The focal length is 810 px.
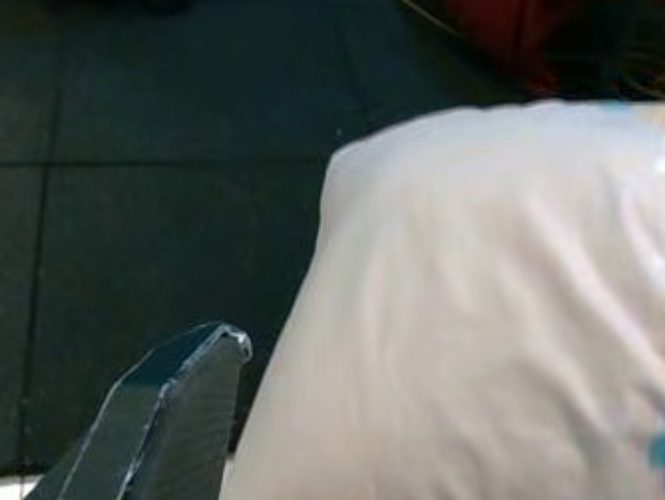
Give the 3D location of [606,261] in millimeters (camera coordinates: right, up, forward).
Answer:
(154, -7, 447)

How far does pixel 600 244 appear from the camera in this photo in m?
0.454

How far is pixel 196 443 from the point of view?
0.094 metres

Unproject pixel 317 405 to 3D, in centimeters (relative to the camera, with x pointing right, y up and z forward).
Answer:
(-0.8, -8.8, 46.1)

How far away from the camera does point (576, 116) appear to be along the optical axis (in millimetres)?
558

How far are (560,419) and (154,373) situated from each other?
0.352 metres

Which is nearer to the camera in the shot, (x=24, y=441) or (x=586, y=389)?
(x=586, y=389)

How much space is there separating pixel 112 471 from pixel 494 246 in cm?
41.2

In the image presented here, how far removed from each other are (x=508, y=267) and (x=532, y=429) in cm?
9.7

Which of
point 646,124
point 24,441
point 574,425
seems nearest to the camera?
point 574,425

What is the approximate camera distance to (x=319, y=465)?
0.442 m

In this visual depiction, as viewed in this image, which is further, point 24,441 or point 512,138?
point 24,441

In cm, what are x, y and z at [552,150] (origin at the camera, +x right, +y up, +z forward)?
(14.3, 6.4, 52.0)

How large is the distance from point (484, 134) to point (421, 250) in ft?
0.375

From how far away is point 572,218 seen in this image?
47.1 centimetres

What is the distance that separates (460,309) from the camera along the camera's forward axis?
1.494ft

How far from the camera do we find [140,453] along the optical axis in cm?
7.9

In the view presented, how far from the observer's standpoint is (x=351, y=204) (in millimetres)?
582

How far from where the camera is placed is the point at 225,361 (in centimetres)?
10.7

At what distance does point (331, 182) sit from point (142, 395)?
1.956 ft

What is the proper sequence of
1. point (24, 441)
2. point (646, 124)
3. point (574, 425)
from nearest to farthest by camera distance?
point (574, 425) → point (646, 124) → point (24, 441)

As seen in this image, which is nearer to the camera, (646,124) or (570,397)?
(570,397)

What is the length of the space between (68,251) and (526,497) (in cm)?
85.5
